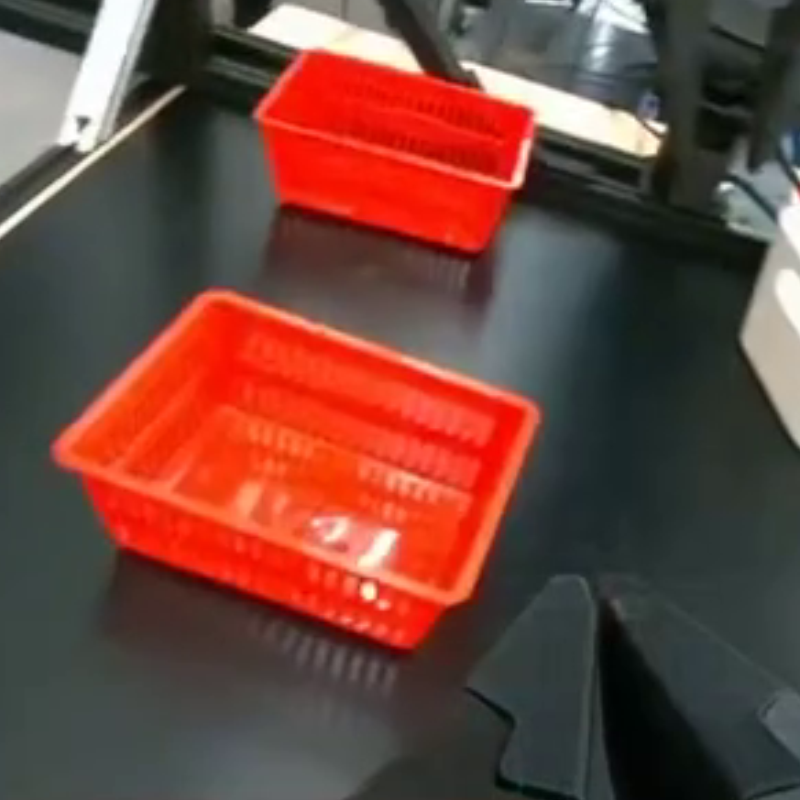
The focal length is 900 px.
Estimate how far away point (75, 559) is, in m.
0.342
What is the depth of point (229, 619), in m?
0.339
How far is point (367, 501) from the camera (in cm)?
38.8
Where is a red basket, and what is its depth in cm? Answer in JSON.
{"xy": [298, 463], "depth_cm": 39.4}
